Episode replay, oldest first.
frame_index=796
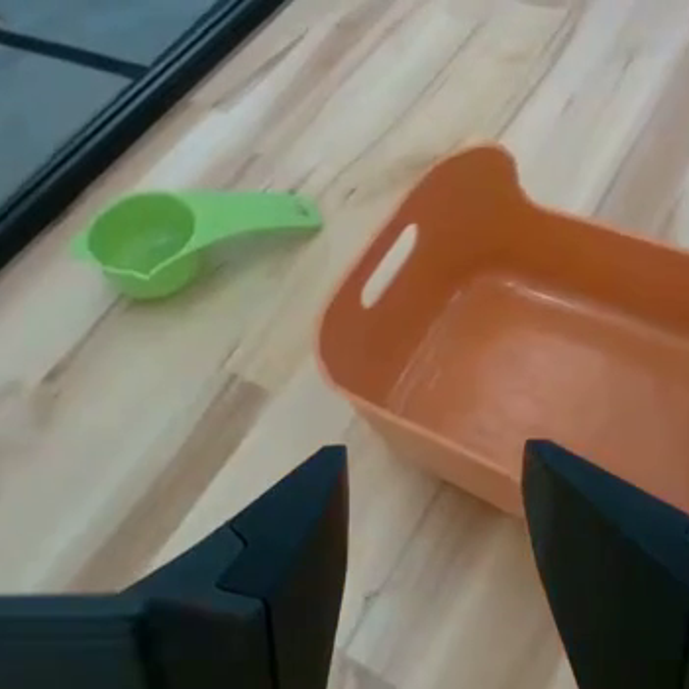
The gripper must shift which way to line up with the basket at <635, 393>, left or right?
right
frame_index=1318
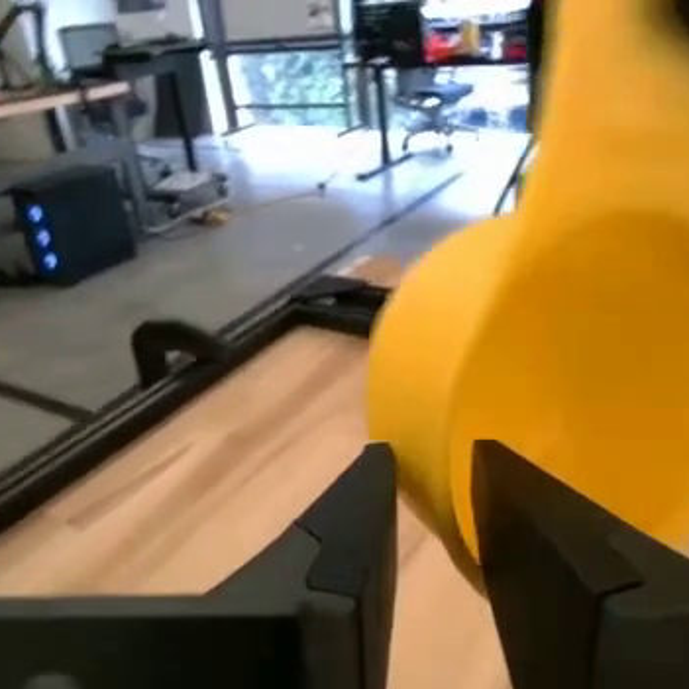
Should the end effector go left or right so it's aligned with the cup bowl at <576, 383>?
right
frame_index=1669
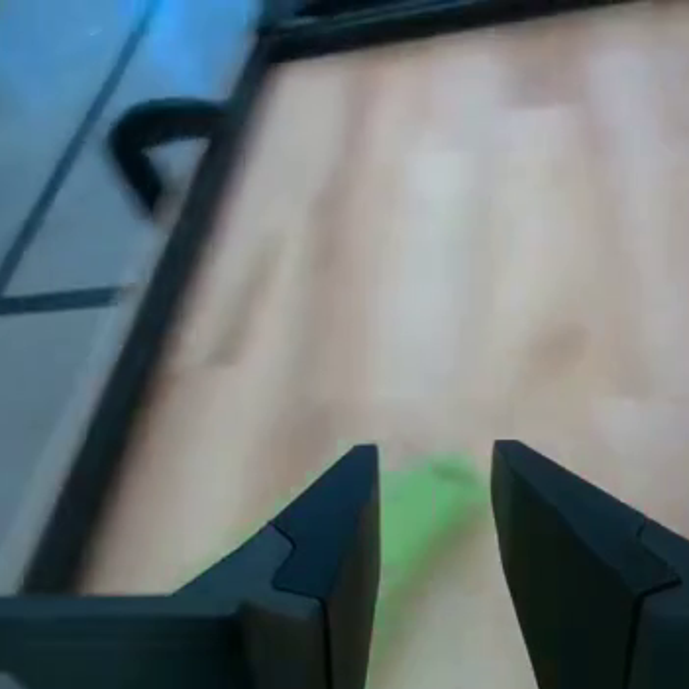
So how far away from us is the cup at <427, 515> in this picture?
26.5 cm
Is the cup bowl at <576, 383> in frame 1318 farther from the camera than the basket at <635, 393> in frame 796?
no
